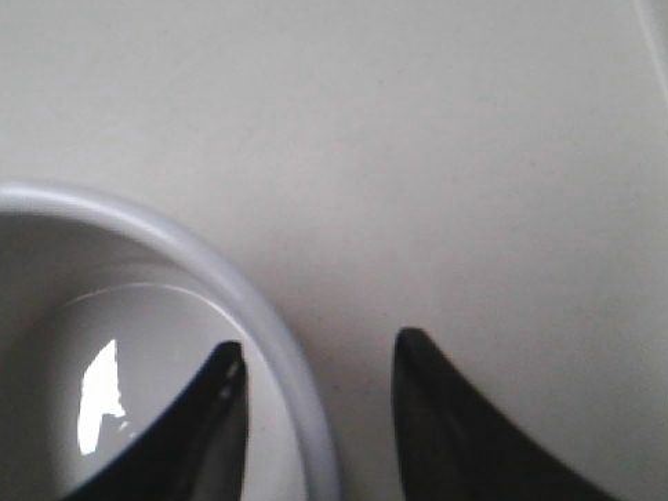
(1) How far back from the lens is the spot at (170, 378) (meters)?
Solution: Looks like 0.178 m.
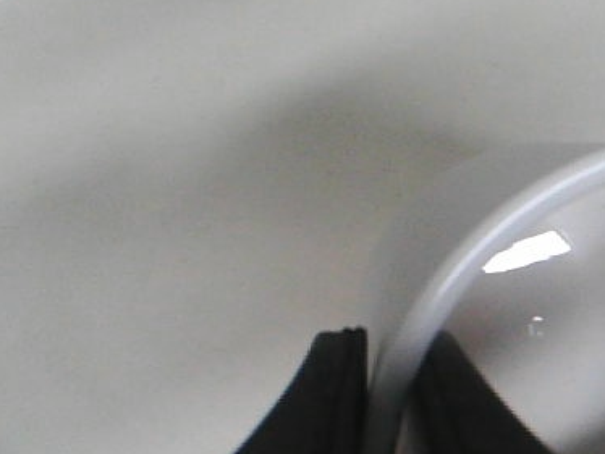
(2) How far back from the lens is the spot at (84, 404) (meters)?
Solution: Looks like 0.232 m.
